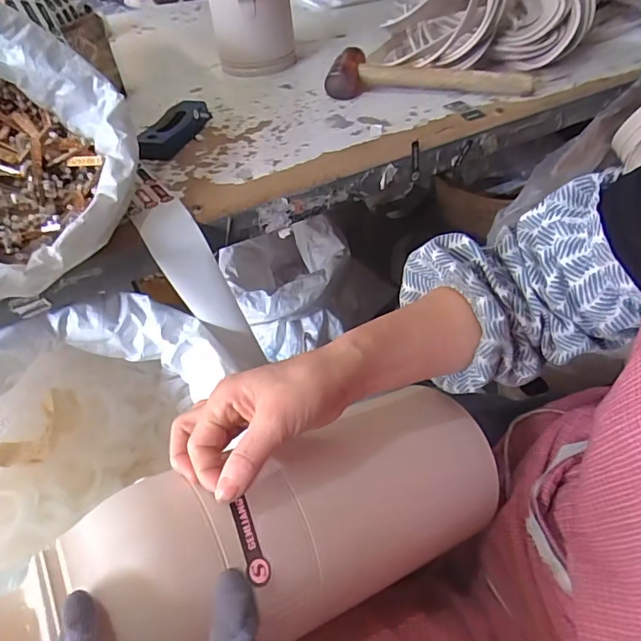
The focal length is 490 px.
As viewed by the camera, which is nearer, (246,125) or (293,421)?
(293,421)

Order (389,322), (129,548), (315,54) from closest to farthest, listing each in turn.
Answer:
(129,548), (389,322), (315,54)

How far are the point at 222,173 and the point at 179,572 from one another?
47.2 centimetres

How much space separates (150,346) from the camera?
22.94 inches

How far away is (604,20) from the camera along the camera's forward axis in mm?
945

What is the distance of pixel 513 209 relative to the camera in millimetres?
749

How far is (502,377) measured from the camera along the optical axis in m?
0.368

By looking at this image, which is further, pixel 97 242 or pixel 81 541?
pixel 97 242

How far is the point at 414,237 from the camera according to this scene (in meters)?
1.682

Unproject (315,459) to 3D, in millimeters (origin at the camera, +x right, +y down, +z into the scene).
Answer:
(-3, 94, 334)

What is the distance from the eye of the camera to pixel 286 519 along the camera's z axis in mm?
298

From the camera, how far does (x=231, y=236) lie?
0.570m

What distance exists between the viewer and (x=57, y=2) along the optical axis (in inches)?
29.01

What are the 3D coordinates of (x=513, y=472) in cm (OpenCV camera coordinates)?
(16.9, 13.3, 42.9)

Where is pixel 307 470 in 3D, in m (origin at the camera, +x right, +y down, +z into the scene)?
(-0.009, 0.099, 0.325)

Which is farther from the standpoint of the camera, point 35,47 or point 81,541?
point 35,47

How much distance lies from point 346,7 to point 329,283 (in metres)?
0.647

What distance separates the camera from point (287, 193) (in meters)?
0.577

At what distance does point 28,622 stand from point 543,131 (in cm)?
80.9

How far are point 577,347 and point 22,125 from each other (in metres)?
0.613

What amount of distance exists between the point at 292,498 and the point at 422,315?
15.1 cm

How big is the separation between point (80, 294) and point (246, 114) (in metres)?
0.381

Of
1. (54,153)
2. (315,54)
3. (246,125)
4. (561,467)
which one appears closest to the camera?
(561,467)
